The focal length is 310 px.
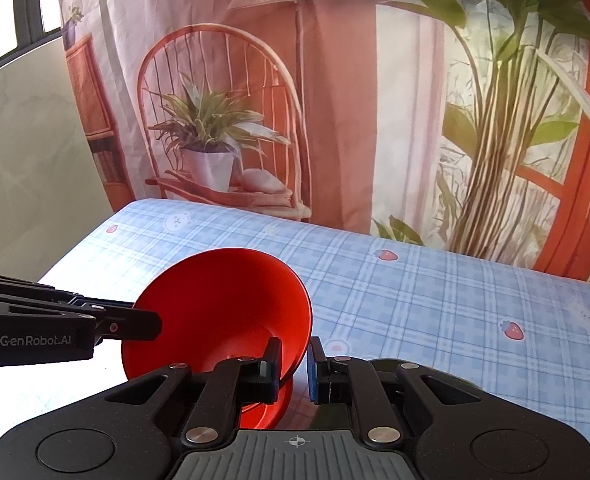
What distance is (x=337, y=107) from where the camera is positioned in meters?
0.45

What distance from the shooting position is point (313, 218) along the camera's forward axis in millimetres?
601

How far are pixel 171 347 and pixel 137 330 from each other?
0.03 m

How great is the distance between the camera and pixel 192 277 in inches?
7.23

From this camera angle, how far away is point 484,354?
0.26 metres

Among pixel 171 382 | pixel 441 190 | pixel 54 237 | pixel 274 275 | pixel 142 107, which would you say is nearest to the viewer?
pixel 171 382

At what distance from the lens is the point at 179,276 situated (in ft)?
0.59

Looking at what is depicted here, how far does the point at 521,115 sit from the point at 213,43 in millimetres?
497

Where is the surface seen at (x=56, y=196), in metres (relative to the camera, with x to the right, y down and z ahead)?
(-0.944, -0.204, 0.971)

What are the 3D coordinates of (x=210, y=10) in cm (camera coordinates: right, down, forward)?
(-14.4, -40.6, 42.2)

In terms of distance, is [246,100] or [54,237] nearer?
[246,100]

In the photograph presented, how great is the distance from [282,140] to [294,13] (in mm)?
224

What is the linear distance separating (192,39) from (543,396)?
73.3 cm

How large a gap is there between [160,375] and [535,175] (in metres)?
0.48

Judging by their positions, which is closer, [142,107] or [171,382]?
[171,382]

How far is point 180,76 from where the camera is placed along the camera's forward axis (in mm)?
538

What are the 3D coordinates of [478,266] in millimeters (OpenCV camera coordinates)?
(248, 31, 370)

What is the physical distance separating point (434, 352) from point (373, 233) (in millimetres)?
301

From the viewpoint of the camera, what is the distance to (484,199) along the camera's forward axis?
410mm

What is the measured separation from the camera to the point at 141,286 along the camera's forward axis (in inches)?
15.66

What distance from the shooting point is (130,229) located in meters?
0.53

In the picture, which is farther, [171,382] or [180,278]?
[180,278]

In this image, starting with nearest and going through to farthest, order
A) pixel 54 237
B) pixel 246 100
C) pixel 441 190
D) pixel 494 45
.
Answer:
pixel 494 45 < pixel 441 190 < pixel 246 100 < pixel 54 237
